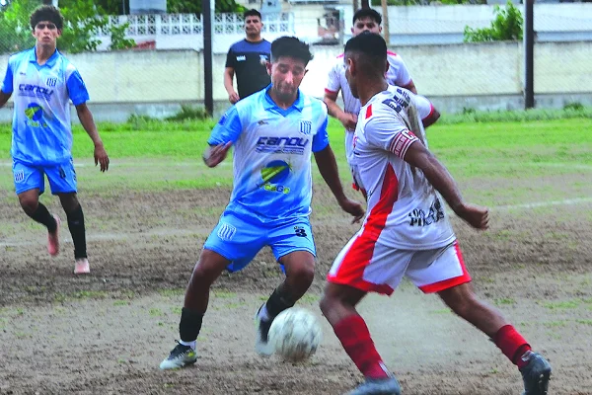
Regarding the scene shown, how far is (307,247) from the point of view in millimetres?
10887

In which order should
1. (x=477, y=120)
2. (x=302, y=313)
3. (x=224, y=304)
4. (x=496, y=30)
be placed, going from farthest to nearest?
(x=496, y=30) > (x=477, y=120) > (x=224, y=304) > (x=302, y=313)

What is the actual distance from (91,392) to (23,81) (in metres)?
6.65

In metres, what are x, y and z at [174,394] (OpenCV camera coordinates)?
(-0.60, 0.97, 9.53)

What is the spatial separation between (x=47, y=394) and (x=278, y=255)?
1.85 metres

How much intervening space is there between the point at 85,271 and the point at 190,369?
5.58 m

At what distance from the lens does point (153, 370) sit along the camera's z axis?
1042cm

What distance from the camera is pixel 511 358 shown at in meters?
8.79

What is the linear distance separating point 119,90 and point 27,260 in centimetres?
4148

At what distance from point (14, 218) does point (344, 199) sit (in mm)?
11055

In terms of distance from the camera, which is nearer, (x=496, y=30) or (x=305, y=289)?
(x=305, y=289)

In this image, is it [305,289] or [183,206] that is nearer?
[305,289]

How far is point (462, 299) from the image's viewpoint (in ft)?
29.4

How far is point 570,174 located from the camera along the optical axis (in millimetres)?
28203

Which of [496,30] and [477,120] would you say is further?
[496,30]

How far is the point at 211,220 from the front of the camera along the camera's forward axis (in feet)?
69.8

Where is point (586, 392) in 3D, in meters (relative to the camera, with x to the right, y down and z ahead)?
(1.41, 0.94, 9.38)

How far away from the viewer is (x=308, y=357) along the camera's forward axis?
410 inches

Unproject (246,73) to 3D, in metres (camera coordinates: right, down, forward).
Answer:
(-0.57, -1.41, 22.05)

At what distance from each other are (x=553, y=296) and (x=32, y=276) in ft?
14.4

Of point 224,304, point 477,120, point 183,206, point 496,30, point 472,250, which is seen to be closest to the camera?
point 224,304

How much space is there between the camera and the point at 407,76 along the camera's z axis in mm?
16922

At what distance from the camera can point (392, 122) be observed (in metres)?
8.56
